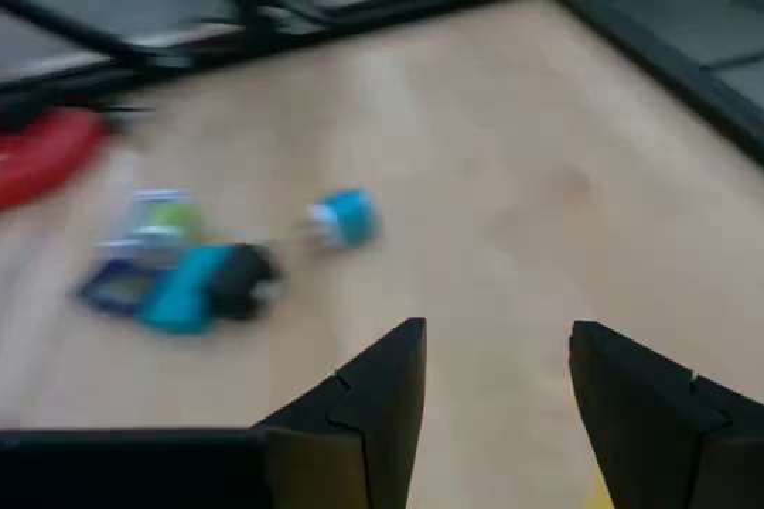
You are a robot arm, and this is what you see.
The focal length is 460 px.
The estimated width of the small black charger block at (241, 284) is 47 mm.
